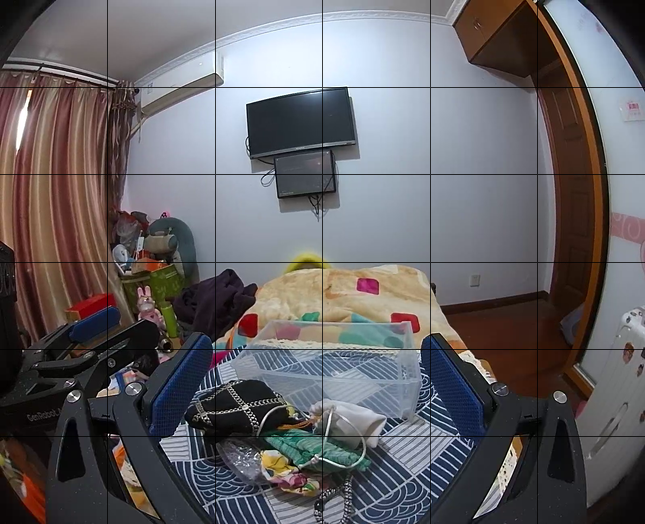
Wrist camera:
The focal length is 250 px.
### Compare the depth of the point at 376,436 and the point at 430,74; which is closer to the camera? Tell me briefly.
Should be the point at 376,436.

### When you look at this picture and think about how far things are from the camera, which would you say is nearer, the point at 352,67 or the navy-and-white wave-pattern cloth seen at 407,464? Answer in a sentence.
The navy-and-white wave-pattern cloth seen at 407,464 is nearer the lens.

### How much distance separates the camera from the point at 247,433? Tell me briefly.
21.0 centimeters or so.

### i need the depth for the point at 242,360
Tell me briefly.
33.8 centimeters from the camera.

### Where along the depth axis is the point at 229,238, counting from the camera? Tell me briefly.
178.3 centimeters, roughly.

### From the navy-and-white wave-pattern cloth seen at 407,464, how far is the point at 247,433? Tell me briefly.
Straight line: 18.0 centimeters.

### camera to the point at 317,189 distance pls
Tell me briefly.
Approximately 155.2 centimeters.

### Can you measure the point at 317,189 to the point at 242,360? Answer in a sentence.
The distance is about 137.8 centimeters.

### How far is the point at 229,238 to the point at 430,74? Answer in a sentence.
They're about 198.9 centimeters apart.

